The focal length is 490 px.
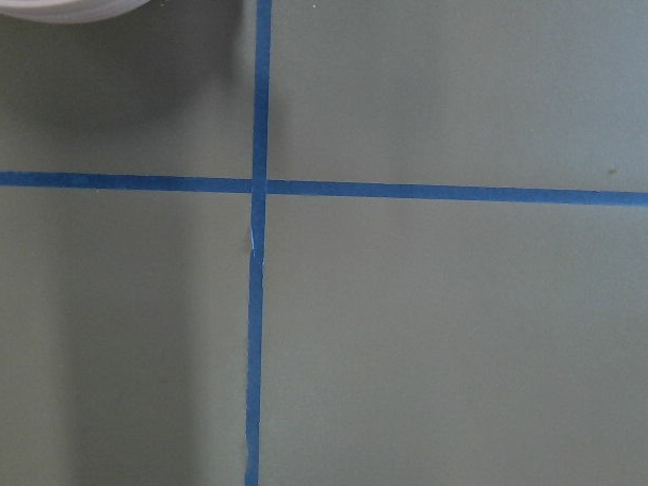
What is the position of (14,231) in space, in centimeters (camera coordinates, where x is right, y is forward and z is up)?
(-20.6, 32.7, 0.7)

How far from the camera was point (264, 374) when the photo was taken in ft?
1.133

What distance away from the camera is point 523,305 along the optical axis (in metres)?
0.357

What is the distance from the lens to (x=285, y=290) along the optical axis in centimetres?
34.3

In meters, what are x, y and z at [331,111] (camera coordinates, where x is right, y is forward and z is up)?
(0.005, 0.339, 0.090)

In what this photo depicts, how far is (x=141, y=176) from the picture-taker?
1.087ft

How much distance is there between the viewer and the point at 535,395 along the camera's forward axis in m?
0.362

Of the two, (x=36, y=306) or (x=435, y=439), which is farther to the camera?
(x=435, y=439)

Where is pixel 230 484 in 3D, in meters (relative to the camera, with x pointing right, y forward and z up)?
(-0.066, 0.347, -0.171)

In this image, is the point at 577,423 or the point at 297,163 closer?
the point at 297,163

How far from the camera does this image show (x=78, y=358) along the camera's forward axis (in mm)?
334

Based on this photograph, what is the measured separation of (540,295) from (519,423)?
9.6cm

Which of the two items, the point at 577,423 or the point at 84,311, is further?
the point at 577,423

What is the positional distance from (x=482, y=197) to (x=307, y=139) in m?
0.130

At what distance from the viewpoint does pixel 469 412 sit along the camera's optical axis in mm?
359

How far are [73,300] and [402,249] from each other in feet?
0.748

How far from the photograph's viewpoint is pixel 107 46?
0.325m

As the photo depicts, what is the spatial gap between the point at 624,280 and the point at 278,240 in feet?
0.835

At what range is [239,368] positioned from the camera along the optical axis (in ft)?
1.127

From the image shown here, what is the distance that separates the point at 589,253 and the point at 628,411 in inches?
4.91

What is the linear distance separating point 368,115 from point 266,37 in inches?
3.38
